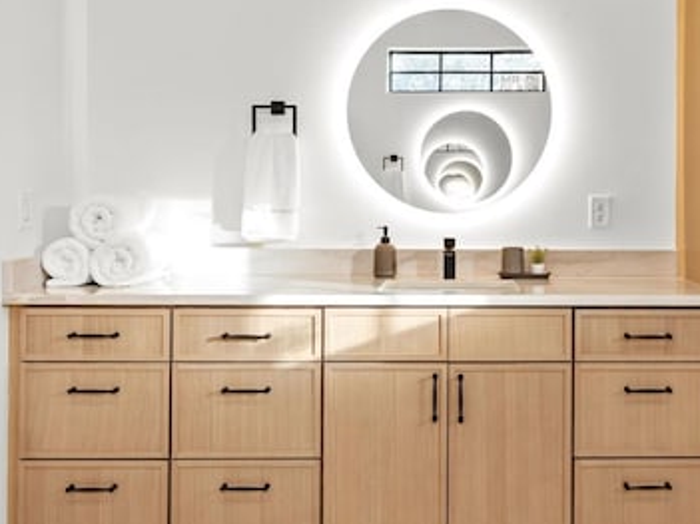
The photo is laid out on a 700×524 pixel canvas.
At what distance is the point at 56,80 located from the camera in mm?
3545

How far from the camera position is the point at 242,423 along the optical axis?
307 centimetres

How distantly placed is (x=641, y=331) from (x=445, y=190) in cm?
93

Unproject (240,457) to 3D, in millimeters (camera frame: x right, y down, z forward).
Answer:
(-318, 573, 3070)

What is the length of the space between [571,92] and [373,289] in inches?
41.8

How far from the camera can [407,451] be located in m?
3.02

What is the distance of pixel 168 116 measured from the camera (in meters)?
3.64

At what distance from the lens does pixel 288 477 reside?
10.0ft

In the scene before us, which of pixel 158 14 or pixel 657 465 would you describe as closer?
pixel 657 465

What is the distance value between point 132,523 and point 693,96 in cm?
223

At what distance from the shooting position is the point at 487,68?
352 cm

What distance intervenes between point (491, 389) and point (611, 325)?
0.40 meters

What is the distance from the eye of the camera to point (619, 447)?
2.95 meters

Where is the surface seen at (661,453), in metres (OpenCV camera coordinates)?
(0.92, 0.57, 2.95)

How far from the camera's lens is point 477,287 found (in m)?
3.30

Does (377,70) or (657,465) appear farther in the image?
(377,70)

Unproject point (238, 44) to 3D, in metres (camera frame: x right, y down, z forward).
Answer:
(-0.40, -0.77, 3.61)

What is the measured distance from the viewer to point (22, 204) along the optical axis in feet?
10.6

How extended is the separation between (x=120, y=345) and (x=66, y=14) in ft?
4.18

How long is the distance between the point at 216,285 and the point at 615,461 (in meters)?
1.36
